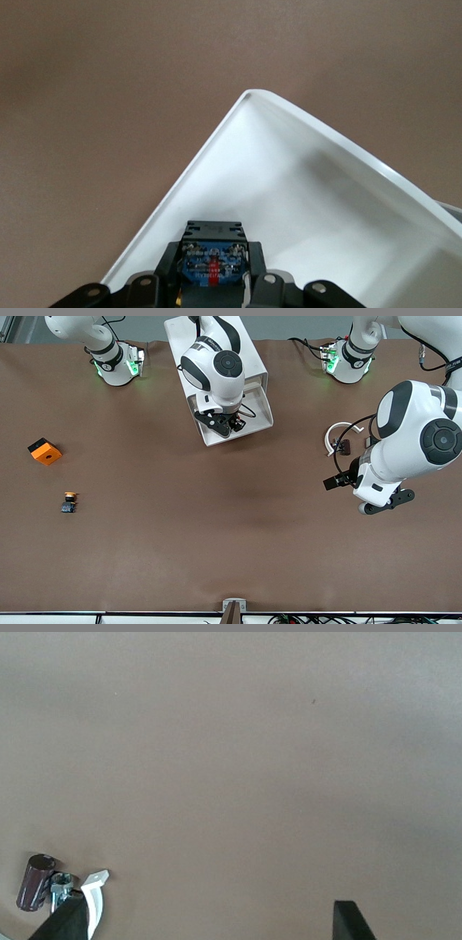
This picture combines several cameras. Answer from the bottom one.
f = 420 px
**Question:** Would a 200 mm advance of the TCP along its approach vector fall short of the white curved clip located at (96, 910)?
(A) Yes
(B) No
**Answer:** A

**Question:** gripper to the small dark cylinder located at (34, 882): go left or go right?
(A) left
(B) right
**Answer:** A

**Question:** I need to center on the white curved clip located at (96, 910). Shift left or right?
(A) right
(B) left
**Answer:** B

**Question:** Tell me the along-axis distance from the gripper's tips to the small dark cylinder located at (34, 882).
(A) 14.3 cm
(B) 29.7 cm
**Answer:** B

